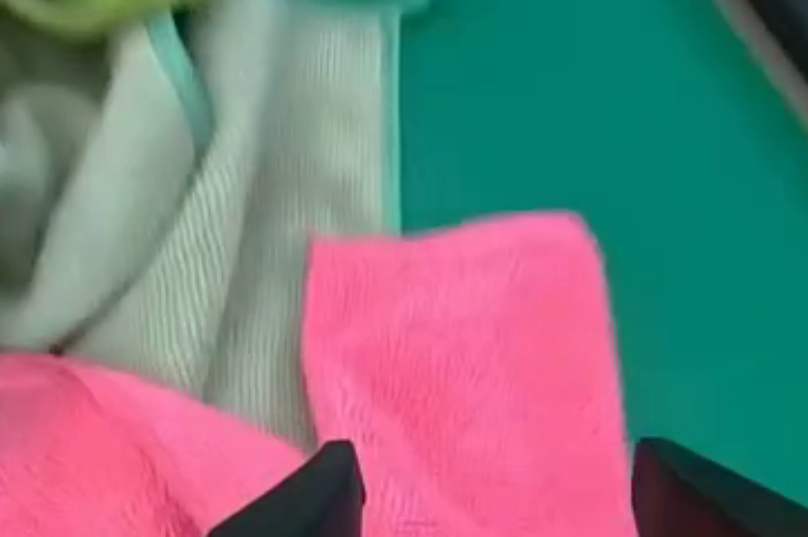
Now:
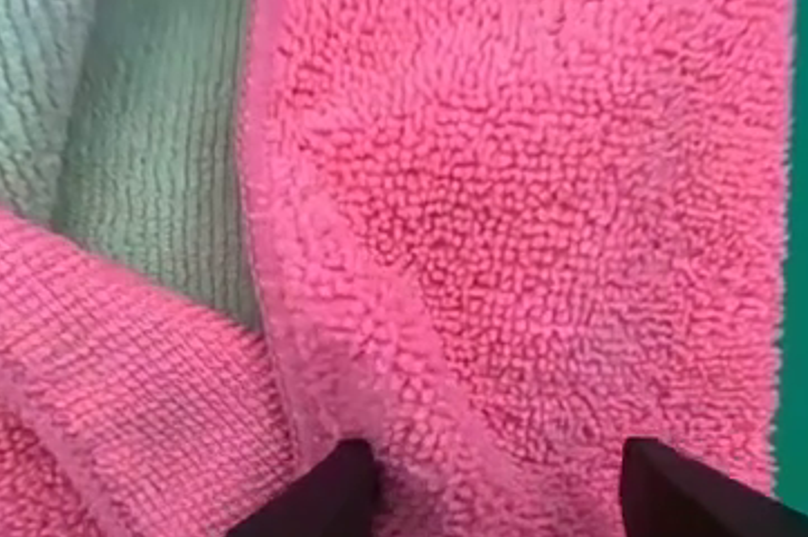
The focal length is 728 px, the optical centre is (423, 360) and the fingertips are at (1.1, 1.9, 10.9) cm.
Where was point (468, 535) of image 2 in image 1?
out of view
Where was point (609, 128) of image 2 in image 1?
[501, 334]
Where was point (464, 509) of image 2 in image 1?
out of view
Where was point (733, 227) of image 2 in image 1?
[584, 382]
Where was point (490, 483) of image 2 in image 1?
out of view
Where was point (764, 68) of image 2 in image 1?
[588, 297]
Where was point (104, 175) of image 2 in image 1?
[234, 374]
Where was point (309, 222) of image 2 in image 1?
[340, 391]
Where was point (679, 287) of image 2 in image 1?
[557, 417]
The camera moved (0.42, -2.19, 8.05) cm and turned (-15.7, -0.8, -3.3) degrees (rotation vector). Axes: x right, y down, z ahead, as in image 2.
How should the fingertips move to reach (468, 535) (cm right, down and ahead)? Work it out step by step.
Match in image 1: out of view, so can't triangulate
Depth ≈ 10.6 cm
Right of the camera = (x − centre x) × depth / focal length = (468 − 423) × 10.6 / 728 = 0.7 cm
Down from the camera = (y − centre y) × depth / focal length = (535 − 360) × 10.6 / 728 = 2.5 cm
From the fingertips = (right, down, depth) − fingertips = (0.7, 2.5, 10.6) − (1.1, 1.9, 10.9) = (-0.4, 0.6, -0.3) cm
Between the fingers? yes
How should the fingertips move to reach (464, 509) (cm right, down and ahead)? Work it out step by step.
Match in image 1: out of view, so can't triangulate
Depth ≈ 10.5 cm
Right of the camera = (x − centre x) × depth / focal length = (464 − 423) × 10.5 / 728 = 0.6 cm
Down from the camera = (y − centre y) × depth / focal length = (509 − 360) × 10.5 / 728 = 2.1 cm
From the fingertips = (right, down, depth) − fingertips = (0.6, 2.1, 10.5) − (1.1, 1.9, 10.9) = (-0.5, 0.2, -0.4) cm
Between the fingers? yes
